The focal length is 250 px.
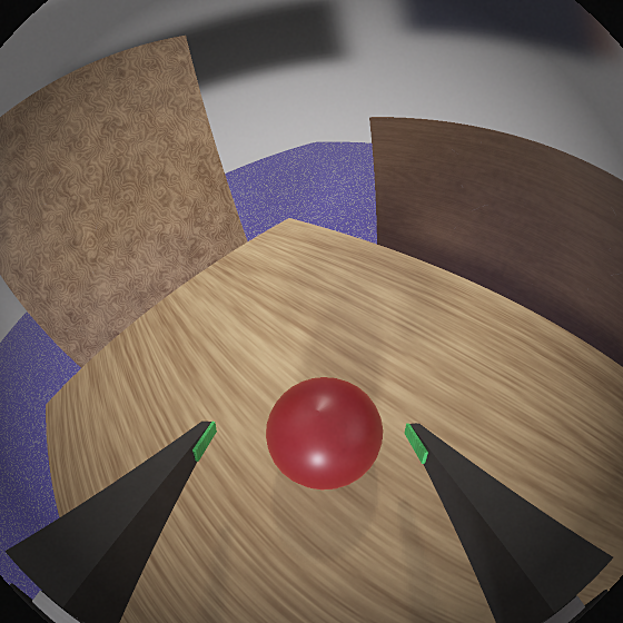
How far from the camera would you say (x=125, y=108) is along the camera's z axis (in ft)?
0.879

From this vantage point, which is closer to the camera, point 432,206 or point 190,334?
point 190,334

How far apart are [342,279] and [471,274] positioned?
0.424m

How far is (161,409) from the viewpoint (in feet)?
0.629

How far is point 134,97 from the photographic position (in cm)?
26.6

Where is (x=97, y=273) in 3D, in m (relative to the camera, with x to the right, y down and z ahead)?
(-0.430, -0.077, 0.378)

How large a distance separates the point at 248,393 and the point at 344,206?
6.576 feet

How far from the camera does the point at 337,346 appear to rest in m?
0.214

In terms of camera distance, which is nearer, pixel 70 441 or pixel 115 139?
pixel 70 441

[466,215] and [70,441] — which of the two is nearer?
[70,441]

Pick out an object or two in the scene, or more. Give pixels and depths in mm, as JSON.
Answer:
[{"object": "ball", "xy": [324, 433], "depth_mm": 103}]

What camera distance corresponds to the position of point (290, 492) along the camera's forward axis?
136mm

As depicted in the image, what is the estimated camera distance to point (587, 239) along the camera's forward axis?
24.9cm

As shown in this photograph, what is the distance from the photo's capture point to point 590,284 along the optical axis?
28.0 cm

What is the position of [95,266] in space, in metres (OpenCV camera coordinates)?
(-0.430, -0.089, 0.370)

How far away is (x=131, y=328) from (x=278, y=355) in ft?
0.731

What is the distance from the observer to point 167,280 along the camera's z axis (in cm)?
51.0

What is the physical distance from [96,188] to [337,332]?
0.494 meters
